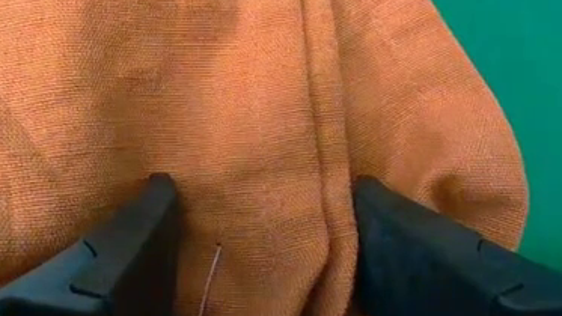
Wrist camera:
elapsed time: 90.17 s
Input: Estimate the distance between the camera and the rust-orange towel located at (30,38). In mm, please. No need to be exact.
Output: About 96 mm
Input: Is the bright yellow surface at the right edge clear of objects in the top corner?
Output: The surface at the right is green, not yellow, and its top corner is clear.
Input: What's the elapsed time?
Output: 90.17 s
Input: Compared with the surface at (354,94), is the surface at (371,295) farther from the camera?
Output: No
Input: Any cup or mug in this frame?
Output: No, there's no cup or mug in view.
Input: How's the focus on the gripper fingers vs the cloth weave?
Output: The gripper fingers look soft and blurry, while the cloth weave is fairly sharp.
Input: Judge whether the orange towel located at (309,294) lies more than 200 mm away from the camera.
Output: No
